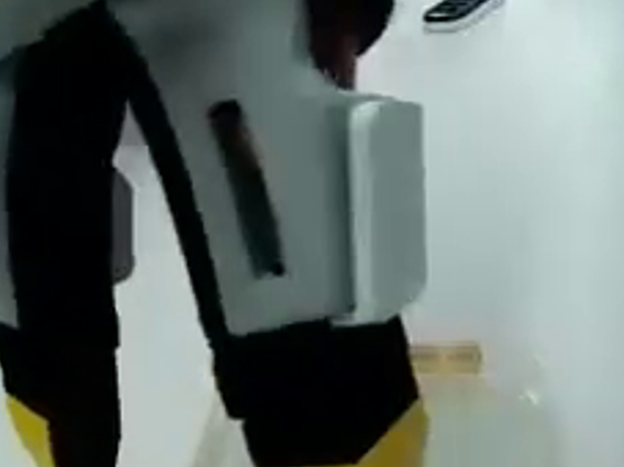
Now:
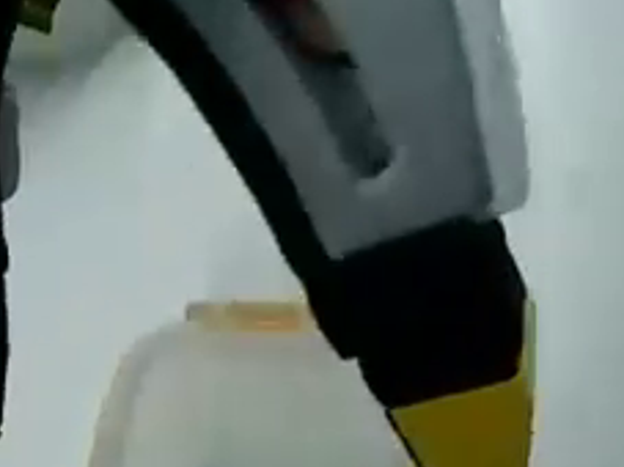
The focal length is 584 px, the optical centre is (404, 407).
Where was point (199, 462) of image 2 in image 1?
out of view
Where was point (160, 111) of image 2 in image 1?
hidden
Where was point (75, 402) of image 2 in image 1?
[166, 443]
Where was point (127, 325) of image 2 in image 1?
hidden
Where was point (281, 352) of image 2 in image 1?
hidden
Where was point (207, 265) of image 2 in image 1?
hidden
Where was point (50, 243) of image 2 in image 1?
[143, 293]
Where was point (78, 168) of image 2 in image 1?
hidden
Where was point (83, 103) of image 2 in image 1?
hidden
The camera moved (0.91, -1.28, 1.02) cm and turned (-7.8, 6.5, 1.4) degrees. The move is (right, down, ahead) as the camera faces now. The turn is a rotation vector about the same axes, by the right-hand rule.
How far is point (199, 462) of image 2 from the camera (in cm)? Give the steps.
Same point in image 1: out of view, so can't triangulate
Depth ≈ 23.0 cm
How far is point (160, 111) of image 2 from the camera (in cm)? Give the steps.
Same point in image 1: hidden, so can't triangulate
Depth ≈ 34.7 cm
